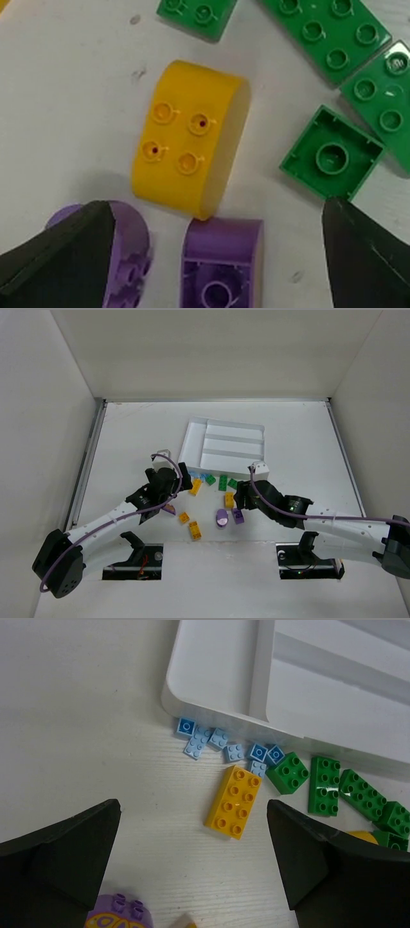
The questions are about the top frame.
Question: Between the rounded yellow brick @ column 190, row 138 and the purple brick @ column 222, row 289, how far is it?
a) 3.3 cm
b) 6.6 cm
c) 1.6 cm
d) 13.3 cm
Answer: b) 6.6 cm

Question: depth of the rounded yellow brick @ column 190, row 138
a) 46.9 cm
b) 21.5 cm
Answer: b) 21.5 cm

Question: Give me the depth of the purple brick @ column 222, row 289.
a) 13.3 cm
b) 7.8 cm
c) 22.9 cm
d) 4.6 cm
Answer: c) 22.9 cm

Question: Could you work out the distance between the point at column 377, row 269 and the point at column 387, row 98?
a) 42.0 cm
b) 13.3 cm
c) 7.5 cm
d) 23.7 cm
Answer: b) 13.3 cm

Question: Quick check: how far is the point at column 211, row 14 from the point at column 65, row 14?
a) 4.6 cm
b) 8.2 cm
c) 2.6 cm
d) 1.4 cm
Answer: b) 8.2 cm

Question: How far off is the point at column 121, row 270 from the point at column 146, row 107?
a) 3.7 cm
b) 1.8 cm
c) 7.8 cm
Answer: c) 7.8 cm

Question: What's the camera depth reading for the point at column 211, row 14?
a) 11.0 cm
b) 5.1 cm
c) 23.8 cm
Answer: c) 23.8 cm

